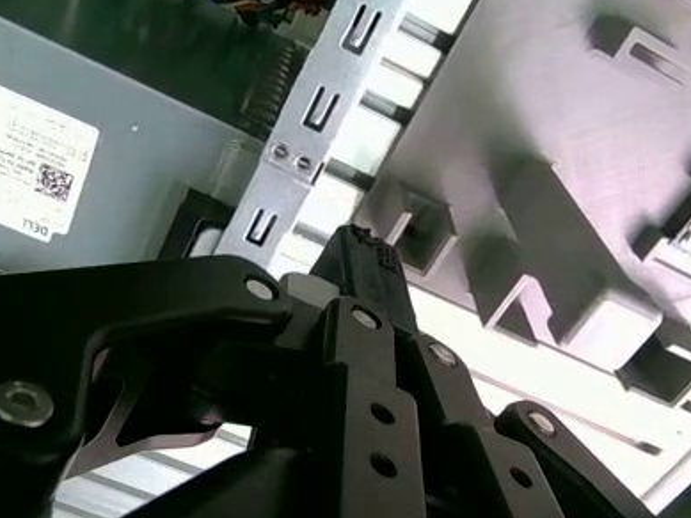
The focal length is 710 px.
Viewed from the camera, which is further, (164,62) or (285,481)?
(164,62)

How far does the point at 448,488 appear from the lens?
99 millimetres

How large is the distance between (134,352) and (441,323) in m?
0.339

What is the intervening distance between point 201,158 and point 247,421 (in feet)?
0.373

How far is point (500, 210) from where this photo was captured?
38.3 centimetres

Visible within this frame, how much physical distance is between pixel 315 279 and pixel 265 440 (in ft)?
0.135

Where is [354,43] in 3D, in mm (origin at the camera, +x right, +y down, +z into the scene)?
(2, -53, 178)

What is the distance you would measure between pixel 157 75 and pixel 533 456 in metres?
0.159

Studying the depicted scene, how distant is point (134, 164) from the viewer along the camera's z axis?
20.7cm

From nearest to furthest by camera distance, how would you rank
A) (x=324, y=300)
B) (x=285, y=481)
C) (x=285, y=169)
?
(x=285, y=481)
(x=324, y=300)
(x=285, y=169)

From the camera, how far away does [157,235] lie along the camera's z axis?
217mm

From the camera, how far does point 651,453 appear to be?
474mm

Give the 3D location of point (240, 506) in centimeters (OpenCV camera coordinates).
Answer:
(-1.2, 2.8, 7.6)

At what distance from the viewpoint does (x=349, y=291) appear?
0.141 m

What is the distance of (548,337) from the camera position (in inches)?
16.66

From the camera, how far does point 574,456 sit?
0.113 metres

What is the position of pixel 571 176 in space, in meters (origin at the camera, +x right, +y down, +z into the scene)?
(0.116, -0.042, 0.375)

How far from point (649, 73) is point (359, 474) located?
326 mm

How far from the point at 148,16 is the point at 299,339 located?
7.33 inches

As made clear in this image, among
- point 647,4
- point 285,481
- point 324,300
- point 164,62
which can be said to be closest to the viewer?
point 285,481

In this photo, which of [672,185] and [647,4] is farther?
[672,185]

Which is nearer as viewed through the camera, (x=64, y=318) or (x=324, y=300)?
(x=64, y=318)

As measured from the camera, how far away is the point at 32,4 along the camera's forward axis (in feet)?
0.684
